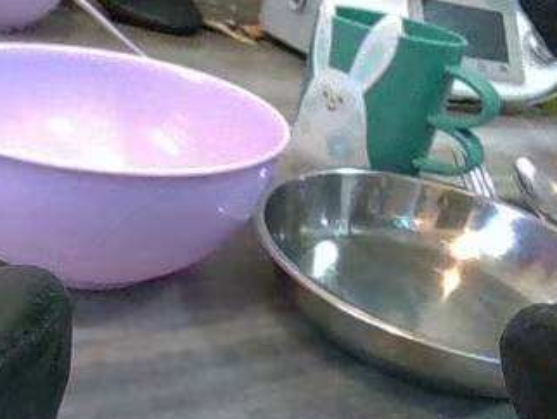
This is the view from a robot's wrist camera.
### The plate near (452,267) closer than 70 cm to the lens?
yes

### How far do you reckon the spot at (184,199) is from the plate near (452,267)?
approx. 15.7 cm

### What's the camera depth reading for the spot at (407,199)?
approx. 34.8 cm

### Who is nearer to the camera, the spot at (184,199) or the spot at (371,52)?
the spot at (184,199)

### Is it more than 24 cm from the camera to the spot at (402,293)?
yes

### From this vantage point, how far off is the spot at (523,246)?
approx. 33.5 cm

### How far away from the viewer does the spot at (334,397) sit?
approx. 23.5 cm

